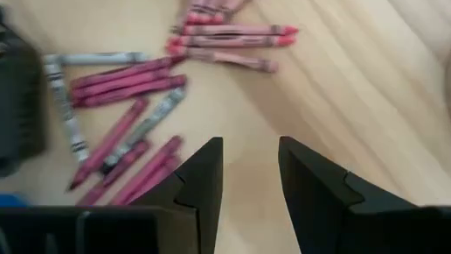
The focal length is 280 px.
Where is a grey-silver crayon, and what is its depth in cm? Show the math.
Position in the image: (163, 109)
Opposite edges: (101, 171), (183, 89)
Size in the image = √((183 − 101)² + (171 − 89)²) = 116 px
Real size ≈ 9.0 cm
Distance from the camera = focal length × real size / size in the image = 280 × 9.0 / 116 = 21.7 cm
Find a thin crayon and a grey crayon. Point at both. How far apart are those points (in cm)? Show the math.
Thin crayon: at (90, 166), depth ≈ 21.7 cm
Grey crayon: at (55, 75), depth ≈ 22.9 cm
Difference in the image plane ≈ 7.9 cm
Depth difference = 22.9 − 21.7 = 1.2 cm
Straight-line distance = √(difference in the image plane² + depth difference²) = √(7.9² + 1.2²) = 8.0 cm
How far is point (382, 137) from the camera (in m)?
0.219
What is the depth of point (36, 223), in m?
0.035
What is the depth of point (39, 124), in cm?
21.4
